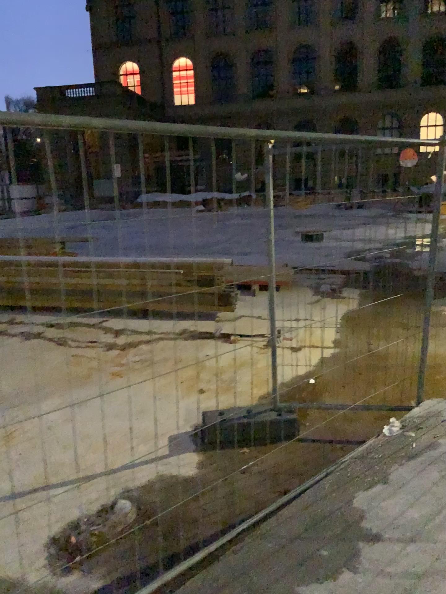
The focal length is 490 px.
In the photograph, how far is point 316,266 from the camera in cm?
251

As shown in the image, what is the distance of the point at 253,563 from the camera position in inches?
81.0

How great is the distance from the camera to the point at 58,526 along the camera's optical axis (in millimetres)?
2564

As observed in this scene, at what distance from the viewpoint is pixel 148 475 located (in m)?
3.06

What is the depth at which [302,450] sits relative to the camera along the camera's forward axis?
306 cm

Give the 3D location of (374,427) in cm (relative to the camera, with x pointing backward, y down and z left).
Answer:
(-326, 90, -100)

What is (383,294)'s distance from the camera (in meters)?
2.98

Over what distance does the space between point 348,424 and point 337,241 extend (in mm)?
1383

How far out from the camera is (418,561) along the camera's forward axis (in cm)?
200

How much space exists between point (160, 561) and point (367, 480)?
1.10 metres

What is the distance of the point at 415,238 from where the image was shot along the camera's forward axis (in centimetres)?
297

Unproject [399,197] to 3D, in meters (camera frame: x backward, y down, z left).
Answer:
(-2.89, -0.55, -1.04)

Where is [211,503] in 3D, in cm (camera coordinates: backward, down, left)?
(-261, 113, 6)

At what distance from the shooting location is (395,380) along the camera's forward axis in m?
3.26

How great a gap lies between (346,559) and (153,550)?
92 centimetres
